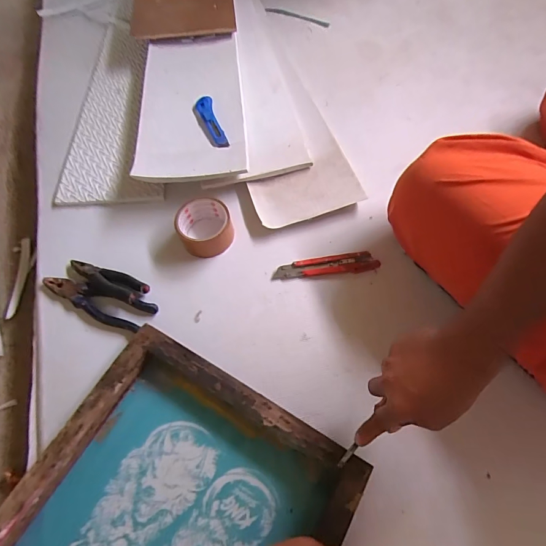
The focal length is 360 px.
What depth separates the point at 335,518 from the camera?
421mm

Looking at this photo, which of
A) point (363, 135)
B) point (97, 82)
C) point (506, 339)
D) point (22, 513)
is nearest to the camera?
point (506, 339)

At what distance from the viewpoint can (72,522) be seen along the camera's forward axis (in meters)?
0.442

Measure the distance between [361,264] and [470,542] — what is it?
36.3cm

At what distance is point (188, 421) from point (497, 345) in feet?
1.262

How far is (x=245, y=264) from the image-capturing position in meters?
0.586

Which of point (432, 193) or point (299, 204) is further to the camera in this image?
point (299, 204)

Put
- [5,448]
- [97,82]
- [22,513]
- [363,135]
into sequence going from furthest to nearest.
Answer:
1. [97,82]
2. [363,135]
3. [5,448]
4. [22,513]

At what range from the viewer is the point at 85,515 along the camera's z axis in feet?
1.467

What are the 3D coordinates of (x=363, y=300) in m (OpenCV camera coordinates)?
(0.137, 0.042, 0.551)

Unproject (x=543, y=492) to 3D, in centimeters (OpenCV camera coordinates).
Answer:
(32.0, 25.9, 43.0)

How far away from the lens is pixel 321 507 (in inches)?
17.35

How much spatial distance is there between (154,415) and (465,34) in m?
0.928

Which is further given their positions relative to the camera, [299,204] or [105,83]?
[105,83]

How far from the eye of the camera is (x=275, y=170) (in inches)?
25.04

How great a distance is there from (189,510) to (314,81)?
0.773 m

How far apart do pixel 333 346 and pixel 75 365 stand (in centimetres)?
37.9

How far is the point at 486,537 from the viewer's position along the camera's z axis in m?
0.409

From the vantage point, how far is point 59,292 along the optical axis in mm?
567

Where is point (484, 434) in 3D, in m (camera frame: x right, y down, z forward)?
(0.269, 0.205, 0.462)

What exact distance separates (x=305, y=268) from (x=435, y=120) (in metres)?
0.406

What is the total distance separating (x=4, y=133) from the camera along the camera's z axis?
837 mm
